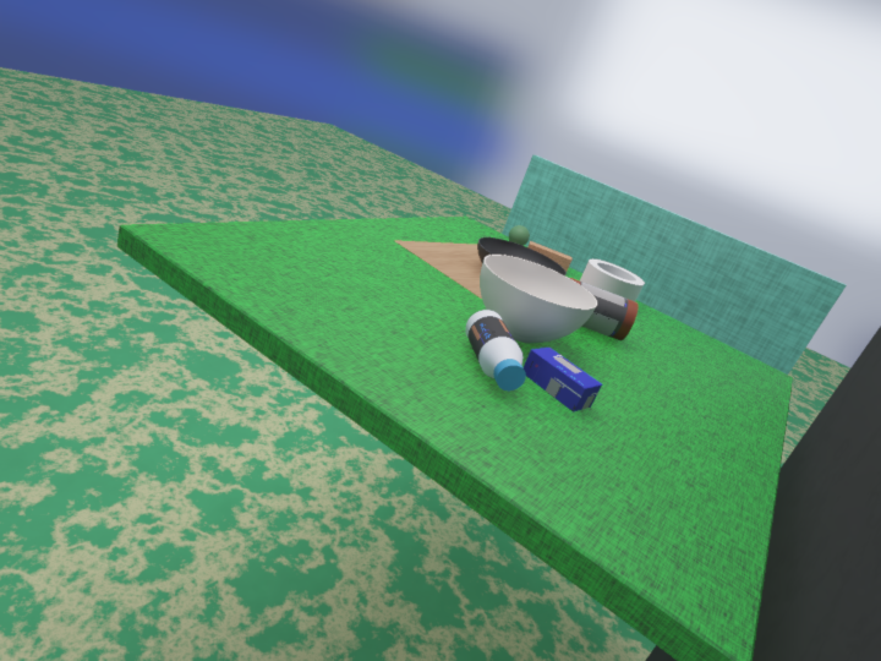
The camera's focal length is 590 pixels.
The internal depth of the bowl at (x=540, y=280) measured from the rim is 7 centimeters.
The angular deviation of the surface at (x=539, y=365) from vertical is 1 deg.
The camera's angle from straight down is 67 deg.
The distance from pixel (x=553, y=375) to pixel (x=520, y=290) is 11 centimeters.
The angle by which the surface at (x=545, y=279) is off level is 81 deg.
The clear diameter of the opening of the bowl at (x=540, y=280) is 15 centimeters.
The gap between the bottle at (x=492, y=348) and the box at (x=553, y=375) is 2 centimeters.
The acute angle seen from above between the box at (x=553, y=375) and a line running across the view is 48 deg.
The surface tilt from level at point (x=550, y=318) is 76 deg.
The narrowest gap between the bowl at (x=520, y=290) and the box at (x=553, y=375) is 3 centimeters.
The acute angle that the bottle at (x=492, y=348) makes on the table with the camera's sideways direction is 79 deg.
